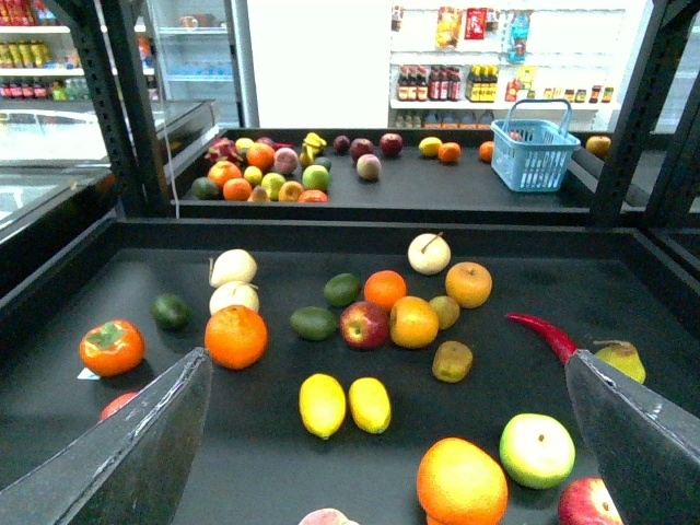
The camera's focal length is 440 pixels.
[request] Which side of the photo, bottom or top, should a crop start from so that the red apple disappears before the large yellow-orange fruit at (x=462, y=481)?
[reply] Top
[request] If you convert top-origin pixel y to y-up coordinates using y' = height - y, which has the smaller y', the large yellow-orange fruit at (x=462, y=481) or the kiwi?
[reply] The large yellow-orange fruit
[request] Suppose someone exchanges the positions of the red apple and the red chilli; where would the red chilli sit relative to the red apple in the photo, right or left?
[reply] Left
[request] Sweeping a sheet leftward across the whole view, which ends up covered last: the red apple or the red chilli?
[reply] The red apple
[request] Suppose a sound pulse were emitted from the camera. Which would it hit later, the large yellow-orange fruit at (x=462, y=481) or the kiwi?
[reply] The kiwi
